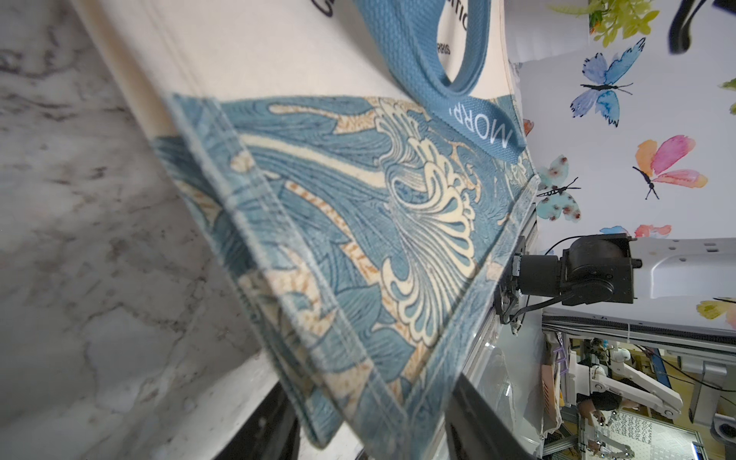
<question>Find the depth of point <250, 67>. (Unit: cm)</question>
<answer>6.5 cm</answer>
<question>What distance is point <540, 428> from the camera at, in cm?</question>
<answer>60.9 cm</answer>
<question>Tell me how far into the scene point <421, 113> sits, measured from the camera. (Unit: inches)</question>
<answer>5.1 in</answer>
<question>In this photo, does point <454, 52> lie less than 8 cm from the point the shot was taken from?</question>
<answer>no</answer>
